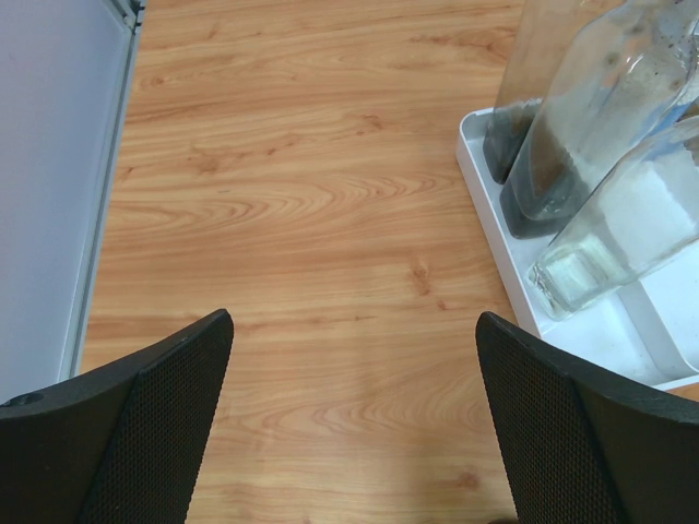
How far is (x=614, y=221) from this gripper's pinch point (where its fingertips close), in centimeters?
16.8

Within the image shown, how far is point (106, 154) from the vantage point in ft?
1.723

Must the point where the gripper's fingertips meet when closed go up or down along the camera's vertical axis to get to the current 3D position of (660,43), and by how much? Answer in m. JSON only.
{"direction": "up", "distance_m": 0.127}

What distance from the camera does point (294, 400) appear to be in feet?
1.196

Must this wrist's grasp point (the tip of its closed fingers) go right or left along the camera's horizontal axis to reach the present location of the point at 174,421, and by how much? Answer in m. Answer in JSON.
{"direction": "left", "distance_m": 0.043}

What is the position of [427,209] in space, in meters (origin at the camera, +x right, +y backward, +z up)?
(0.068, -0.413, 0.054)

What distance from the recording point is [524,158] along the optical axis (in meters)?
0.323

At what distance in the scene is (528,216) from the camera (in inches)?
13.96

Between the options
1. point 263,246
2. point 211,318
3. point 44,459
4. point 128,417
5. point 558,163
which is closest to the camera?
point 44,459

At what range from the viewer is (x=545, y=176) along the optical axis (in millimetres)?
307

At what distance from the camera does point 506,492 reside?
32.5 cm

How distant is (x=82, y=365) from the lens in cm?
39.4

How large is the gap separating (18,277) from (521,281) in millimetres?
461

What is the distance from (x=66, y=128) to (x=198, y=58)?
170 millimetres

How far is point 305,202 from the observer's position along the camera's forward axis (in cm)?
42.8

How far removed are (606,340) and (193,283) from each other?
37.3cm

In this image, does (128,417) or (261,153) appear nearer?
(128,417)

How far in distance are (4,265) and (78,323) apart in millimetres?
95

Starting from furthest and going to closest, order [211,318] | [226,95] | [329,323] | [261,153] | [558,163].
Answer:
[226,95]
[261,153]
[329,323]
[558,163]
[211,318]

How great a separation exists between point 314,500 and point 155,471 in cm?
28.1

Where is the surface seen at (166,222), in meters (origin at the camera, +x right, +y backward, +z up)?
(-0.196, -0.437, 0.044)

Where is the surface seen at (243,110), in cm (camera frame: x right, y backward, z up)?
(-12.8, -47.6, 17.3)

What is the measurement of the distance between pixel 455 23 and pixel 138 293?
0.455 metres

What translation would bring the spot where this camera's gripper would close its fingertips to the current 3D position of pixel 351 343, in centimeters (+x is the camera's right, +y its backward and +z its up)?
(-0.4, -22.7, -4.8)

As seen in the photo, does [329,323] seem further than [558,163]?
Yes

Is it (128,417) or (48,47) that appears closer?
(128,417)

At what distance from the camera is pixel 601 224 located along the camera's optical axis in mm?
239
